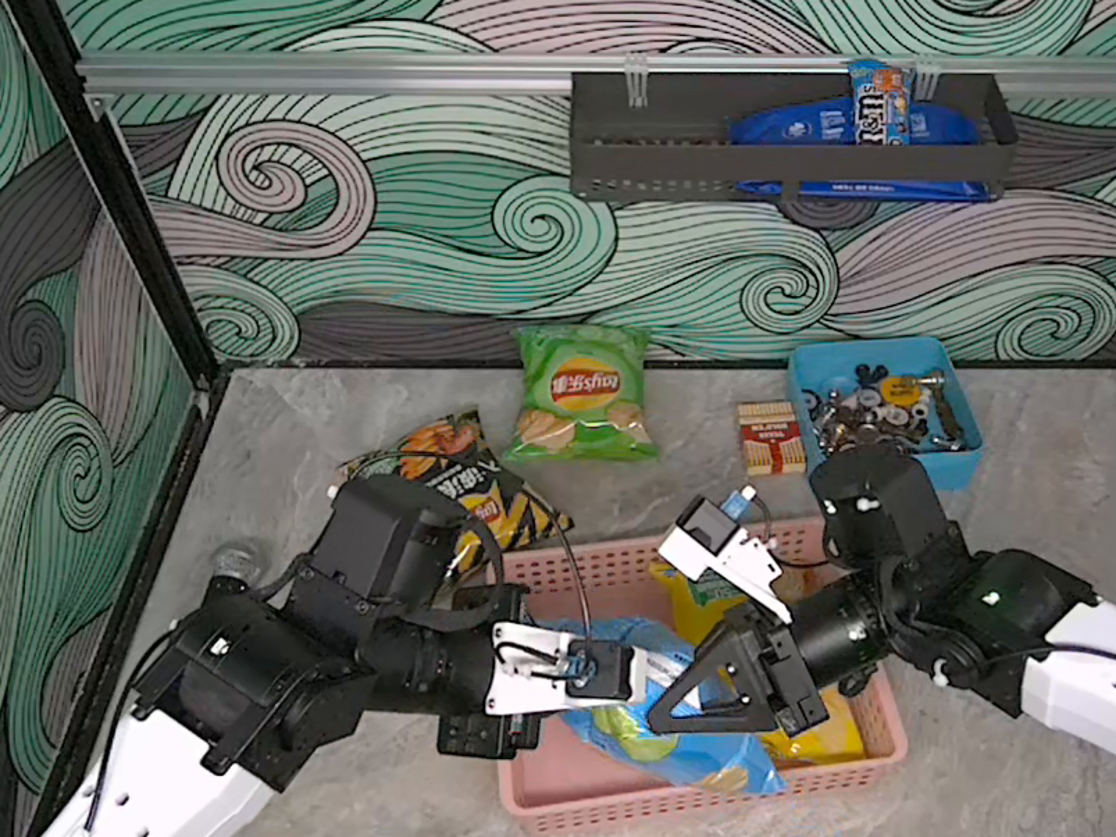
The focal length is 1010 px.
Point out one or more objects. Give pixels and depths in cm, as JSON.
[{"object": "small snack packet on shelf", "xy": [881, 89], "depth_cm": 92.5}, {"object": "blue packet on shelf", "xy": [810, 121], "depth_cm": 94.9}, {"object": "red playing card box", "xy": [773, 445], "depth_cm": 113.5}]
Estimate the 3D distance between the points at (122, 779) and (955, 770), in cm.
71.2
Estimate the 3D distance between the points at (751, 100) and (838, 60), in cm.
9.3
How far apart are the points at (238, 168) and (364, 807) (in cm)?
66.7
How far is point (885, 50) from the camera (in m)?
0.972
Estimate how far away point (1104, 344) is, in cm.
125.6
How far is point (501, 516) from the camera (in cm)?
101.7
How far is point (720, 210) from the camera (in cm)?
111.8
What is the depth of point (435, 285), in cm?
122.1
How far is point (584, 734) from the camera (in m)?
0.705
